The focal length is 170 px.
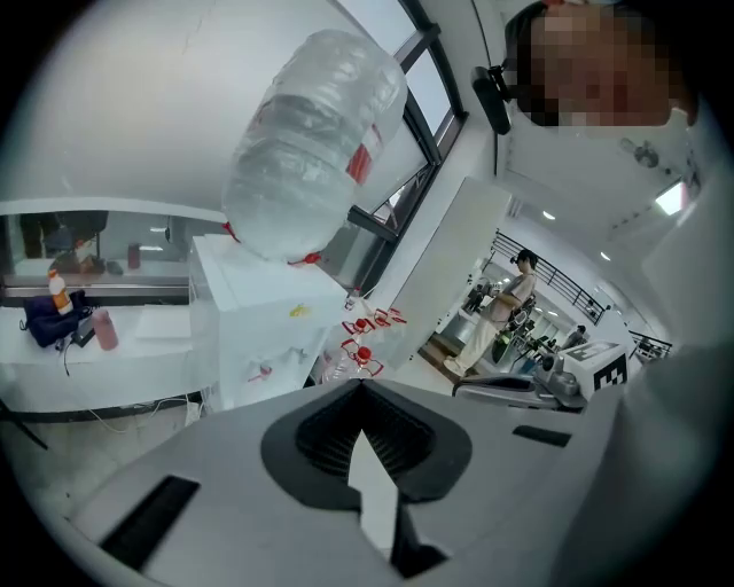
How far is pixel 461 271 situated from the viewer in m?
1.29

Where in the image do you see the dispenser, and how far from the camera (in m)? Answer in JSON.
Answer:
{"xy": [265, 333], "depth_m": 0.264}

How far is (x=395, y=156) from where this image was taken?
1.11 m

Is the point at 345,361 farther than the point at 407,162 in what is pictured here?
No

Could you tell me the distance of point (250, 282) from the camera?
24.3 cm

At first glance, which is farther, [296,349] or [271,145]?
[296,349]

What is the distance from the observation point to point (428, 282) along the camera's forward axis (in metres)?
1.44

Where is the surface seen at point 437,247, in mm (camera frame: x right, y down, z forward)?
(605, -409, 1391)

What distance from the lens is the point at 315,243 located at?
319 millimetres

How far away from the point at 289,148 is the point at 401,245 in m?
1.47

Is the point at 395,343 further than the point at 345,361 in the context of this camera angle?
Yes

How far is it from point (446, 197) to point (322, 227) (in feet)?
4.93

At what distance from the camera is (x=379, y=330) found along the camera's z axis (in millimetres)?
1174

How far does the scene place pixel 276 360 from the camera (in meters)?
0.40

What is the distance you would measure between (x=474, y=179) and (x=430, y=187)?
39.9 centimetres

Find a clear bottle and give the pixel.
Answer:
(309, 145)

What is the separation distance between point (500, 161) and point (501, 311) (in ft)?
6.76

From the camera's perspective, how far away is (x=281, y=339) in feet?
1.01

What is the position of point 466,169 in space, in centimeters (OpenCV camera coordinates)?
(90.1, -114.0, 123.9)
